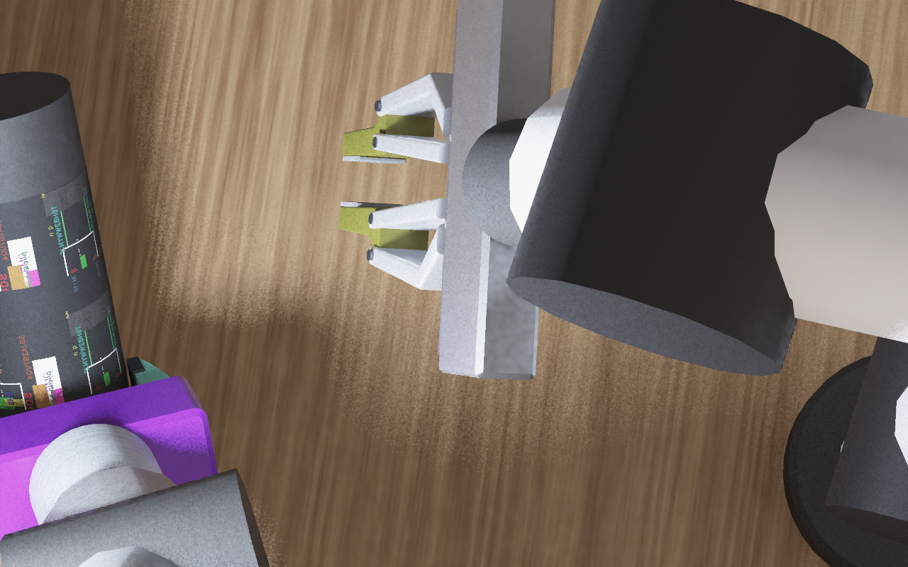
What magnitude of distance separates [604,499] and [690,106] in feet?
2.221

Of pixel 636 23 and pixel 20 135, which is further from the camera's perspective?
pixel 20 135

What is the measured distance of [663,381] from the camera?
164.3 cm

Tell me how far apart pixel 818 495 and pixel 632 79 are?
2.125 ft

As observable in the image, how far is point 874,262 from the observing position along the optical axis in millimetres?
975

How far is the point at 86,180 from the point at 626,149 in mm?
535

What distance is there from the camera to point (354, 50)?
1.674 metres

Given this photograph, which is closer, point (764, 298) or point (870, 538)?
point (764, 298)

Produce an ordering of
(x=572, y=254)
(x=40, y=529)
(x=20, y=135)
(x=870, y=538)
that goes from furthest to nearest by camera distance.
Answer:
1. (x=870, y=538)
2. (x=20, y=135)
3. (x=40, y=529)
4. (x=572, y=254)

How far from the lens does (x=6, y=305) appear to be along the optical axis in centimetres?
145.3

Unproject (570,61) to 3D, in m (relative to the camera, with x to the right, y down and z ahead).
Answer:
(0.064, -0.121, 1.672)

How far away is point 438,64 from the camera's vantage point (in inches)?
65.82

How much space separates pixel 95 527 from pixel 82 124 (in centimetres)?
46.3

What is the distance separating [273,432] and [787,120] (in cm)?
70.1

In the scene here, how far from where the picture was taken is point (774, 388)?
64.63 inches

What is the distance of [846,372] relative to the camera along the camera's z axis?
1608 millimetres

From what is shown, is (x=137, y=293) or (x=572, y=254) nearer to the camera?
(x=572, y=254)

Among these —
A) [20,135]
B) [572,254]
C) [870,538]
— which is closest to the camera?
[572,254]

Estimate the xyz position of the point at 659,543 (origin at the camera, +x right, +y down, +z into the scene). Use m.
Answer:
(0.109, 0.138, 1.629)

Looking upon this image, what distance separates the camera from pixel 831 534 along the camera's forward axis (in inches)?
62.75

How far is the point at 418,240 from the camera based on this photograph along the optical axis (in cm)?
126.9

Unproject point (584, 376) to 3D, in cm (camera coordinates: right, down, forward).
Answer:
(7.0, 5.0, 164.4)

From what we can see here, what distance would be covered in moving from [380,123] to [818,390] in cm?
42.5
